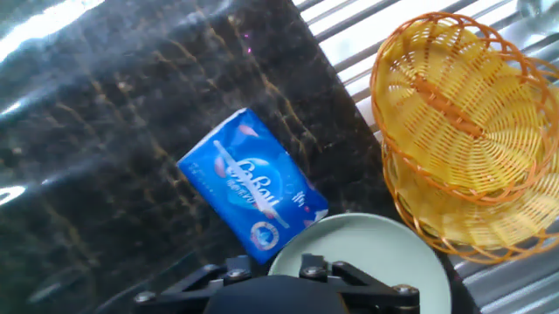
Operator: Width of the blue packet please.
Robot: 97 millimeters
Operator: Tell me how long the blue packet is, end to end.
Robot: 138 millimeters
